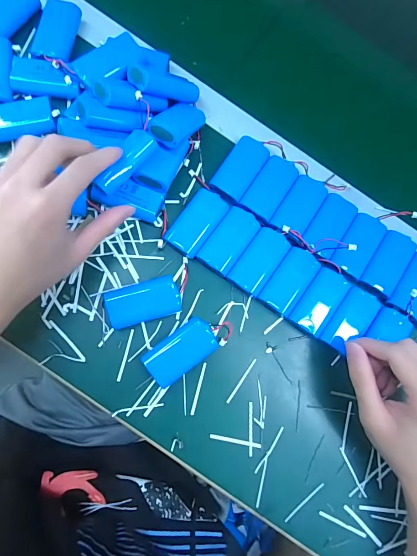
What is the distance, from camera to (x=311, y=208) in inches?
14.25

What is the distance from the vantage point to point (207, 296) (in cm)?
35.2

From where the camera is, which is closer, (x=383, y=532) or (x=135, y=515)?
(x=383, y=532)

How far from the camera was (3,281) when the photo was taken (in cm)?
25.6

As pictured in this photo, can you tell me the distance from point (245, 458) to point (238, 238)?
21.4 centimetres

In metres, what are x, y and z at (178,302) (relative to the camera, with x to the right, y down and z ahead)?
(-0.029, 0.024, 0.334)

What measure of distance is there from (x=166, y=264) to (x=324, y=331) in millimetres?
172

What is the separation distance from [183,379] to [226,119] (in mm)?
279

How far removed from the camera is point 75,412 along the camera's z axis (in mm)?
420

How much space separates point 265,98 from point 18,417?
856mm

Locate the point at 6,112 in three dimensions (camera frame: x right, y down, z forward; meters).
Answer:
(-0.198, -0.162, 0.338)

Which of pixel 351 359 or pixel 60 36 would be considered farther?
pixel 60 36

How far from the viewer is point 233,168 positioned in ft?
1.182

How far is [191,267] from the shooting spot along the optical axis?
35.3 cm

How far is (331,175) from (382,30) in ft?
1.512

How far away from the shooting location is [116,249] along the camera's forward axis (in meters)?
0.349

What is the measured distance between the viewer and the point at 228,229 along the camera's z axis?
35.2 centimetres

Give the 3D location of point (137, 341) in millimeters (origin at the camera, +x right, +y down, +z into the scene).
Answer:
(-70, 62, 339)

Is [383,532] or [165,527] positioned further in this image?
[165,527]

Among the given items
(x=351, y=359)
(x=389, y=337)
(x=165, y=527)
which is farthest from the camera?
(x=165, y=527)

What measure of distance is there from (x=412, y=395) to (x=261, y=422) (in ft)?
0.448

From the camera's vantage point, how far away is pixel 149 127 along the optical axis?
0.325 m

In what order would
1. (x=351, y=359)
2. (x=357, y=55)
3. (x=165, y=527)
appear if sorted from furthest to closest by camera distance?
(x=357, y=55), (x=165, y=527), (x=351, y=359)
